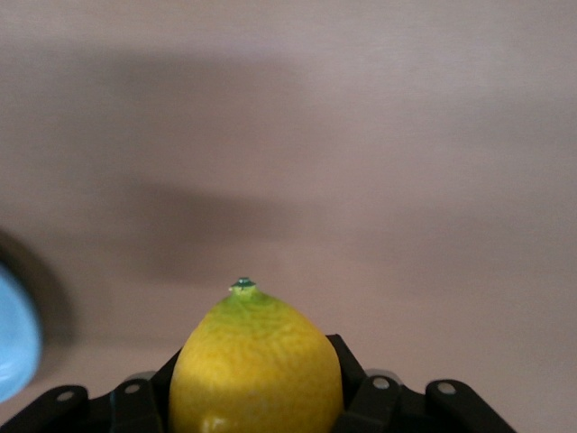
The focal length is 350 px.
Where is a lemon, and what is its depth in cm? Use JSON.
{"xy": [257, 370], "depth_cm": 10.0}
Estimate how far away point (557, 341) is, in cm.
33.9
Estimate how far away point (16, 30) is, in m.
0.225
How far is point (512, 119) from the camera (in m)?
0.255
